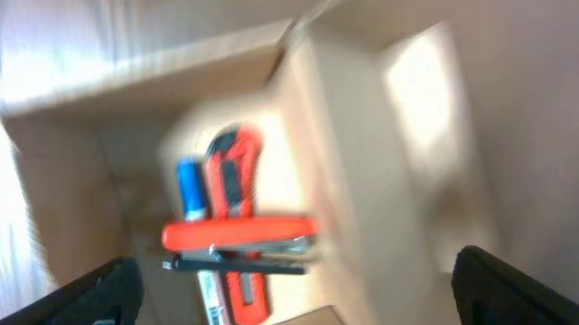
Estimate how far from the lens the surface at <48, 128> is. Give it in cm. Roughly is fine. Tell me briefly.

The surface at <48, 128> is at a depth of 17 centimetres.

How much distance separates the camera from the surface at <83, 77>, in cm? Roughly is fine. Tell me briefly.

From the lens, the surface at <83, 77> is about 23 centimetres away.

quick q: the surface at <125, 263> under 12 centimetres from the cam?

Yes

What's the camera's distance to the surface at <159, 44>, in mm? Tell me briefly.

The surface at <159, 44> has a depth from the camera of 234 millimetres.

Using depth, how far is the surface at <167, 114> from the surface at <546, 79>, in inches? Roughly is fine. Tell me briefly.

The surface at <167, 114> and the surface at <546, 79> are 12 inches apart.

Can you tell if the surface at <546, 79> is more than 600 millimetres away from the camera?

No

